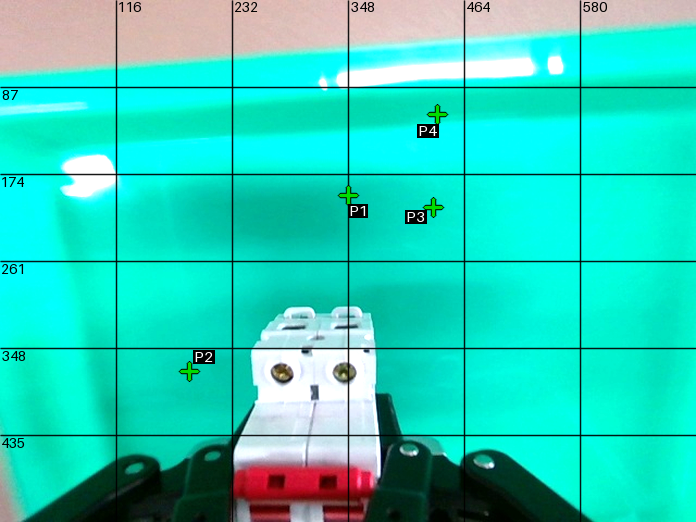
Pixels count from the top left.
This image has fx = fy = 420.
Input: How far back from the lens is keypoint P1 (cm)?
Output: about 17.6 centimeters
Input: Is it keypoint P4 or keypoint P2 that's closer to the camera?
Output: keypoint P4
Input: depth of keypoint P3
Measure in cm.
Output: about 17.6 centimeters
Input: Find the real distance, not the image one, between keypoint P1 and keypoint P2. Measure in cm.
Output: about 11.3 centimeters
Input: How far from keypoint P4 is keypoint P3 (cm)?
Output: about 3.7 centimeters
